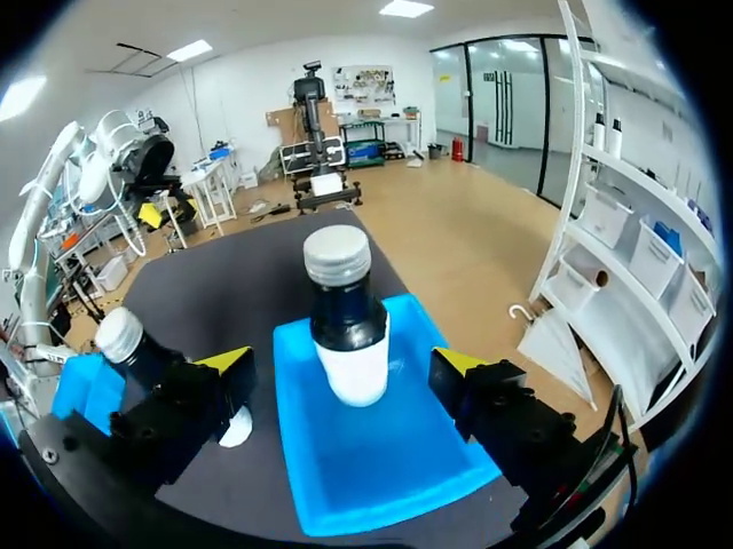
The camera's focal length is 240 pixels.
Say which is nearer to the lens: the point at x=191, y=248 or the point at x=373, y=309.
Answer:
point at x=373, y=309
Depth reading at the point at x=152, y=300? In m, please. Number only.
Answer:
0.42
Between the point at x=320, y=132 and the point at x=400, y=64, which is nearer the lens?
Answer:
point at x=320, y=132
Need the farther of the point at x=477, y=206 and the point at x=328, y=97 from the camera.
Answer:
point at x=328, y=97
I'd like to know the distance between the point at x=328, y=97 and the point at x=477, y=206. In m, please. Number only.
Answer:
3.01
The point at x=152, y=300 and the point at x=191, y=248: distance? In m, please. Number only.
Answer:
0.21
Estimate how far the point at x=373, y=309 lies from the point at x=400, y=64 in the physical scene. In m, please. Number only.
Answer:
4.82
